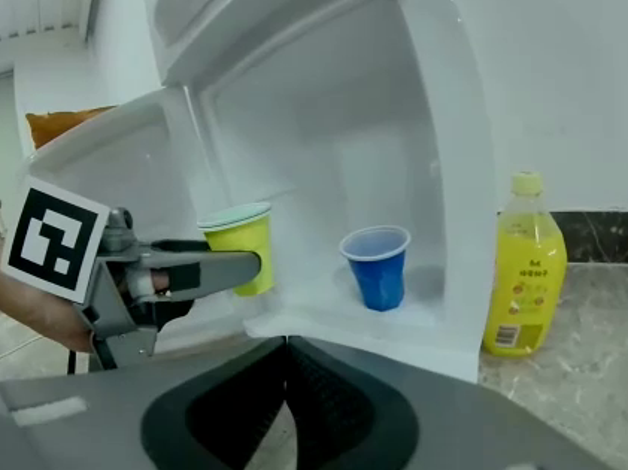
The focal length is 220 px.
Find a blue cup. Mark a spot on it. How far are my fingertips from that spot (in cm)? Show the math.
Where the fingertips would meet: at (276, 332), depth ≈ 10.7 cm
Blue cup: at (370, 248), depth ≈ 25.1 cm
Forward = object depth - fingertip depth = 25.1 - 10.7 = 14.4 cm
Right of the fingertips ≈ 10.0 cm
Down from the fingertips ≈ -2.7 cm
Total distance = √(forward² + right² + down²) = √(14.4² + 10.0² + (-2.7)²) = 17.7 cm
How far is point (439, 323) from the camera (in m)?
0.191
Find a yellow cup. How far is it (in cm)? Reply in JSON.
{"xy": [240, 227], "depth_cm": 19.2}
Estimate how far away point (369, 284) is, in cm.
22.5
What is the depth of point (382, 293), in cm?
22.3
